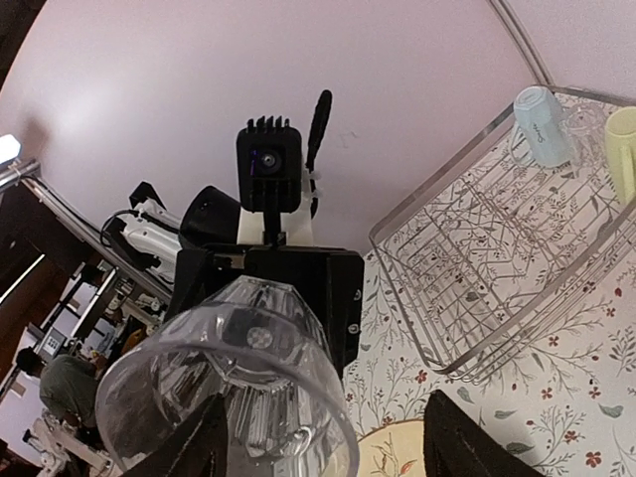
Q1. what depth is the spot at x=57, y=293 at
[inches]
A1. 132.2 inches

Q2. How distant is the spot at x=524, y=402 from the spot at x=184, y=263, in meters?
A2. 0.358 meters

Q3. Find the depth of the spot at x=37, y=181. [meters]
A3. 0.620 meters

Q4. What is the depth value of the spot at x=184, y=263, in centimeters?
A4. 18.4 centimeters

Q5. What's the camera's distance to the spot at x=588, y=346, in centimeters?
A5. 27.1 centimeters

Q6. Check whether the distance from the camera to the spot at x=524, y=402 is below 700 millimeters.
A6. yes

